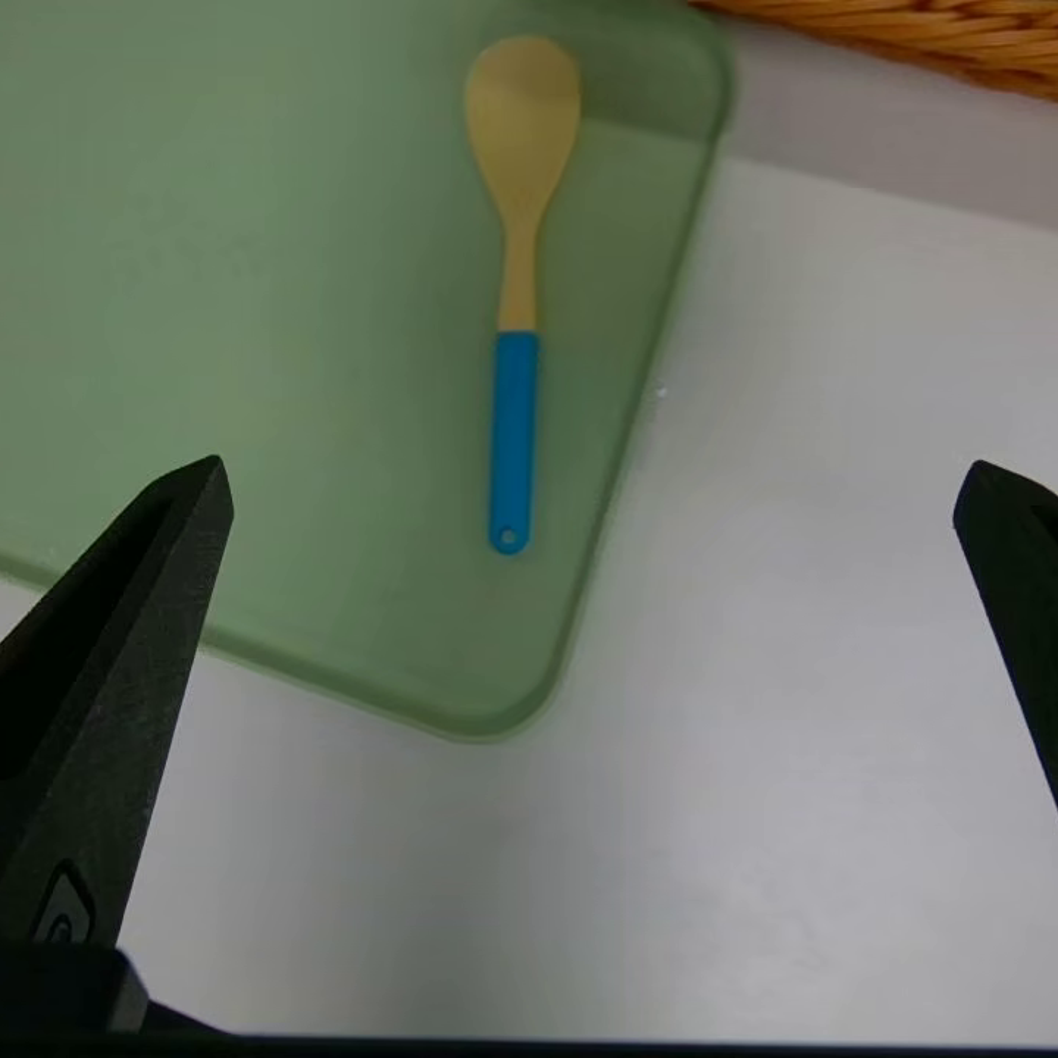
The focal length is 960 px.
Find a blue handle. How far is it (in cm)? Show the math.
Position in the image: (516, 347)
Endpoints: (508, 554), (518, 331)
Size in pixels = √((518 - 508)² + (554 - 331)²) = 223 px
True size ≈ 7.7 cm
Distance = focal length · true size / size in pixels = 960 · 7.7 / 223 = 33.1 cm
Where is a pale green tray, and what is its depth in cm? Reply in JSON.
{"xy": [124, 252], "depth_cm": 37.5}
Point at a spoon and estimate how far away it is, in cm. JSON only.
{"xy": [522, 83], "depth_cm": 33.8}
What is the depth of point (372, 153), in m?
0.36
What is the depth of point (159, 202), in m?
0.37
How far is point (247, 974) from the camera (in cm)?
36.3
